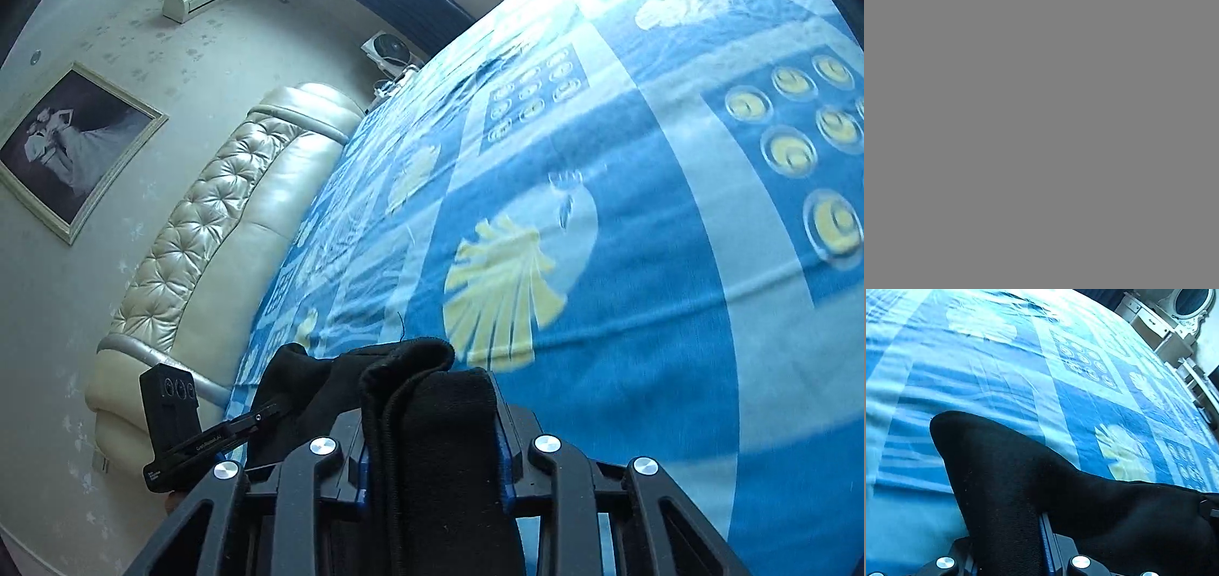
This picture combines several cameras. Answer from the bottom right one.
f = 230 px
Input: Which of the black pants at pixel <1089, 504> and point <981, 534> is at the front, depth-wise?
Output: point <981, 534>
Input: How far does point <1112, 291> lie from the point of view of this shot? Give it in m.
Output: 2.553
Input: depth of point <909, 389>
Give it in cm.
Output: 19.0
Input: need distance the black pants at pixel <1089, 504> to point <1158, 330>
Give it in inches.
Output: 98.6
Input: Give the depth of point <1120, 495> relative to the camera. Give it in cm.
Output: 16.7
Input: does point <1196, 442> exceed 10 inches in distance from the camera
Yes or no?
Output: yes
